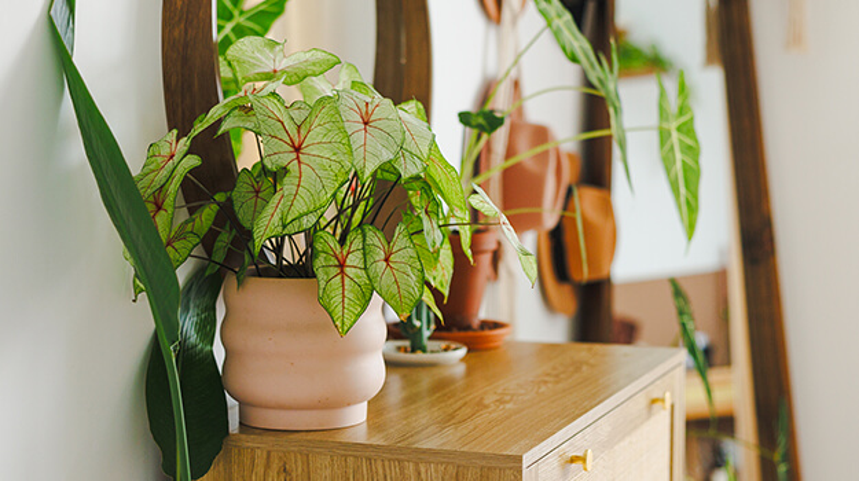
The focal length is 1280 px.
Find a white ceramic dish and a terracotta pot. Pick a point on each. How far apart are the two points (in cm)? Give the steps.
White ceramic dish: pixel (424, 358), depth ≈ 170.5 cm
Terracotta pot: pixel (297, 356), depth ≈ 132.6 cm
Gap in the image plane ≈ 13.4 cm
Depth gap = 170.5 - 132.6 = 37.9 cm
Straight-line distance = √(gap in the image plane² + depth gap²) = √(13.4² + 37.9²) = 40.2 cm
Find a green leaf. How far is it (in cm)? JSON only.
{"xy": [681, 154], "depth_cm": 183.8}
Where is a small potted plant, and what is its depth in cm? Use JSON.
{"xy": [314, 232], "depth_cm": 131.8}
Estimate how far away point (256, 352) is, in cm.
133.5
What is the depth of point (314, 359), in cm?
132.7
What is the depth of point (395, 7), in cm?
176.4
